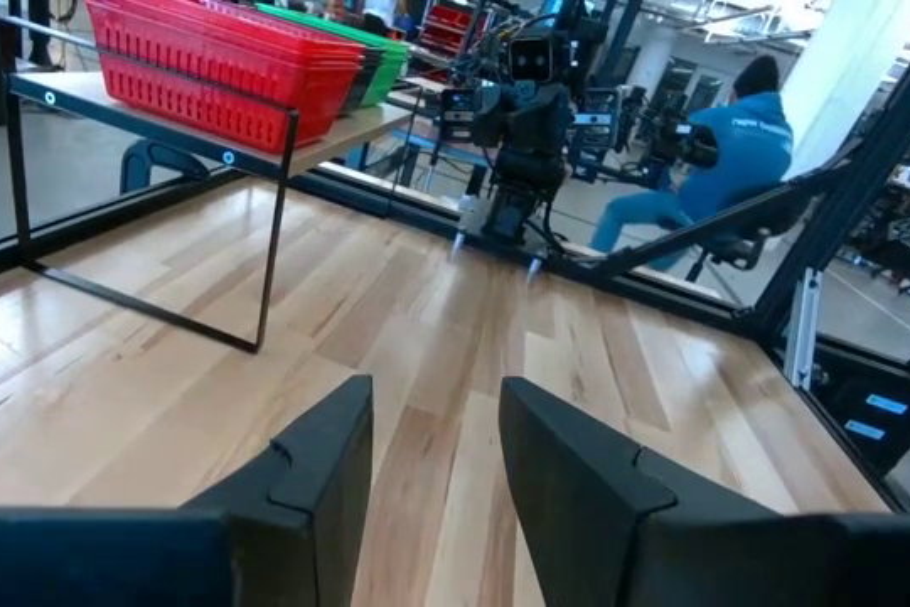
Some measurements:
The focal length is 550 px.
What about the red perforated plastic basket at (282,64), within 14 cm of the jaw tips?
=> No
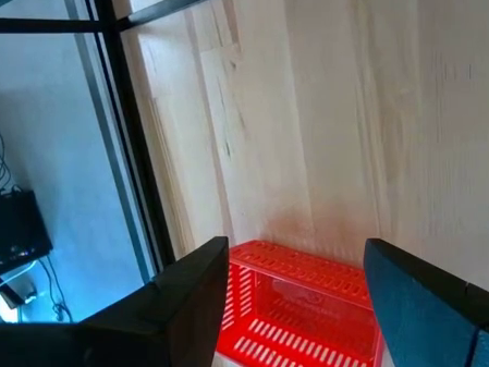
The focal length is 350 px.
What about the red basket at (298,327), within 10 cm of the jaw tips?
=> No
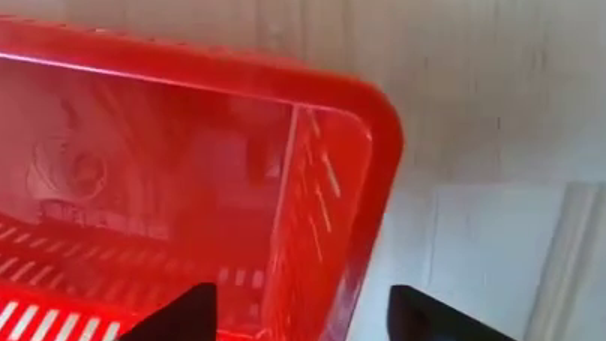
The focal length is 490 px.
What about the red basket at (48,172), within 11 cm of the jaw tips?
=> Yes
